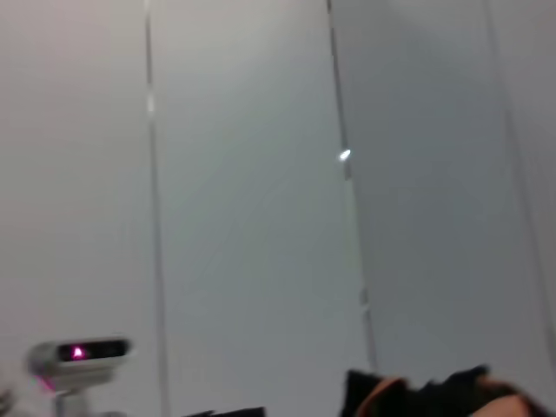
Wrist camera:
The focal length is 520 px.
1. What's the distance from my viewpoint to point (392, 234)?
91.1 centimetres
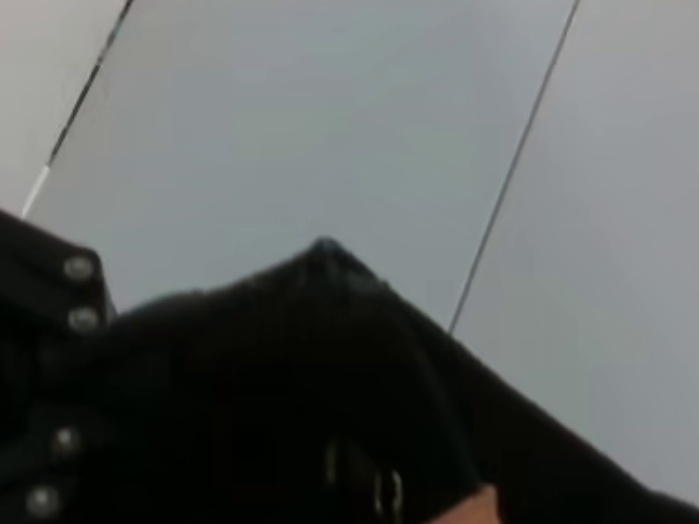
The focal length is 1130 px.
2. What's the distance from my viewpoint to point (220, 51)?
78.8 centimetres
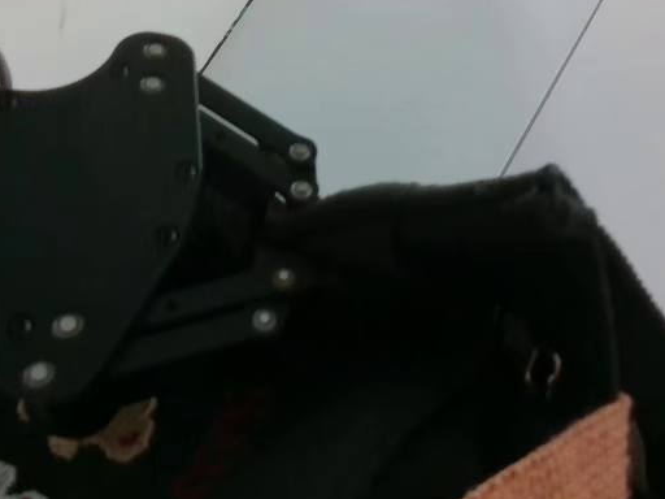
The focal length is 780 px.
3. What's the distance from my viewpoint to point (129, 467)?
14.5 centimetres
